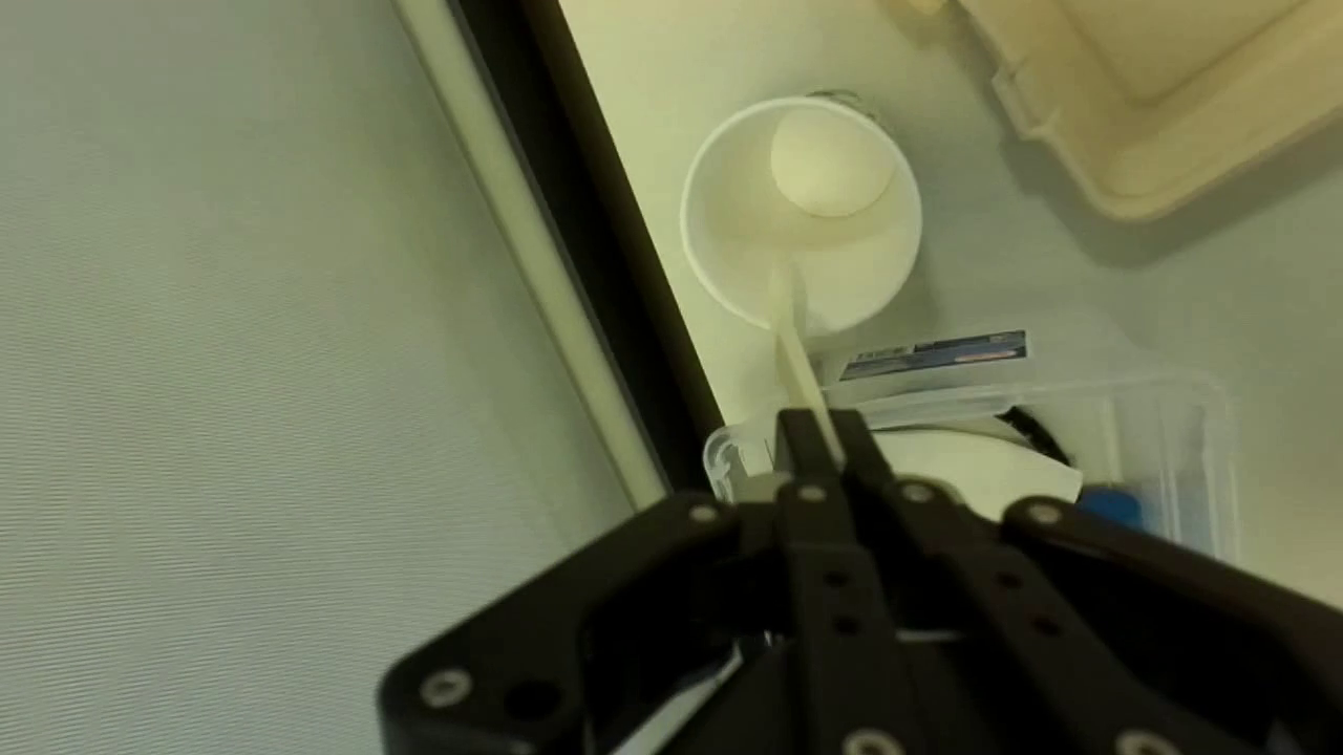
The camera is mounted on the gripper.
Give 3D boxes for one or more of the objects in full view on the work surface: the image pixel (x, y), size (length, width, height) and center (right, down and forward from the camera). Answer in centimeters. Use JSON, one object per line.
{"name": "white paper cup", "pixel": [734, 219], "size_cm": [8.9, 8.5, 11.2], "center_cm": [6.4, -8.3, 33.4]}

